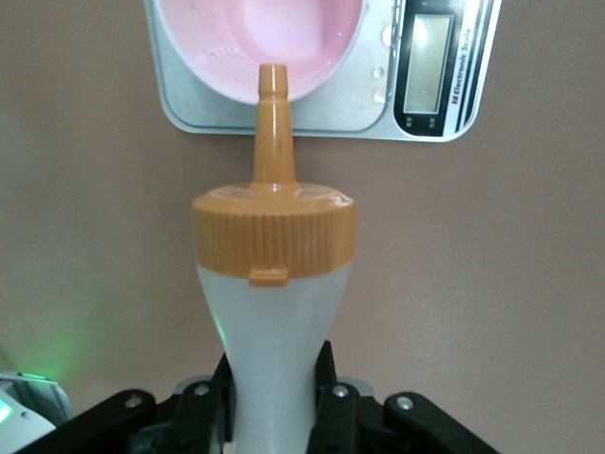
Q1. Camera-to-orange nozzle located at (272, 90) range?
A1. 108 millimeters

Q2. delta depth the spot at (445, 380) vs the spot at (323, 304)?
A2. 253 millimeters

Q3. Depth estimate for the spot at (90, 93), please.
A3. 279 millimeters

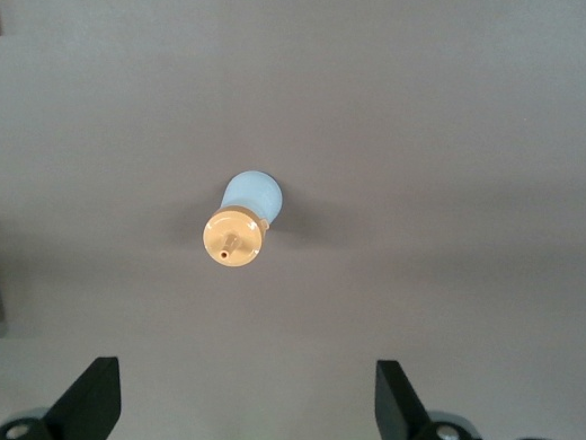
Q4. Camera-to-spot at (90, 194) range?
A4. 548 millimeters

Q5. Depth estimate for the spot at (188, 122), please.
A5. 515 millimeters

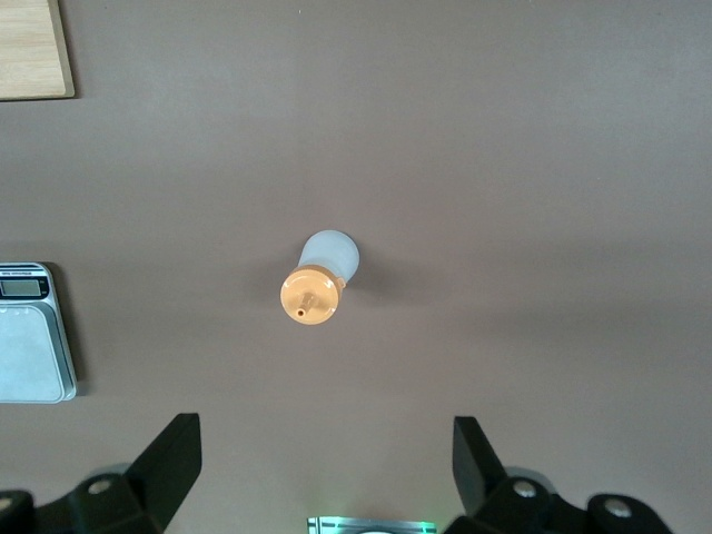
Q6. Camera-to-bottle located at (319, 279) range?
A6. 383 millimeters

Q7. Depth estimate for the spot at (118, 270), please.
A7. 569 millimeters

